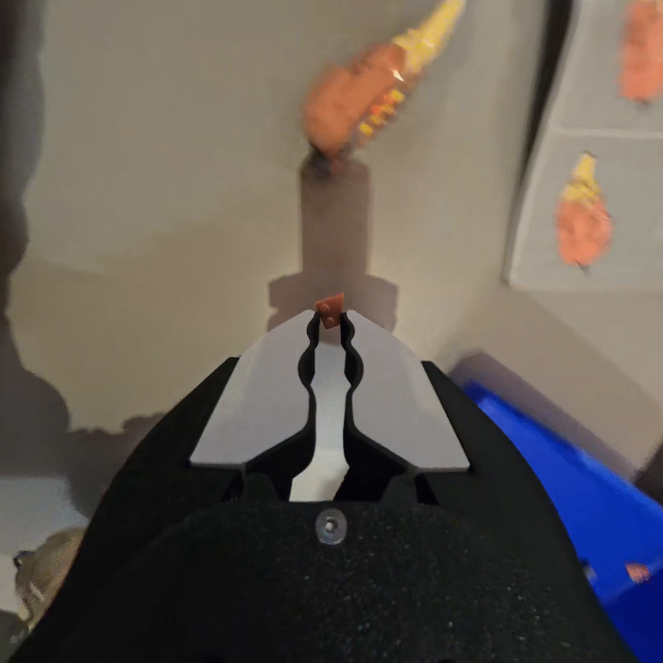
### Say the depth of point (347,366). I need it in mm. Tell me briefly.
The camera is 109 millimeters from point (347,366).

### What distance separates point (592,371) from the camera? I need it in mm. Tell me briefly.
The camera is 224 millimeters from point (592,371).

### How far is point (38,104) from point (592,371)? I need it in mm. Tell me briefly.
Just about 450 millimeters.

### Tell me the distance from the viewpoint to point (301,277). I need it in mm. Tell me briefly.
Roughly 212 millimeters.

### What distance is point (38,104) from the camera at? I need it in mm. Tell me briefly.
Close to 187 millimeters.

### Quick one: depth of point (496,288)? I need it in mm. Tell me briefly.
211 millimeters, roughly.

### In this image, is point (553,223) over 400 millimeters away from the camera? Yes or no?
No

### How far is point (347,231) from where the picture was taken? I need it in mm. Tell me briefly.
The depth is 204 millimeters.

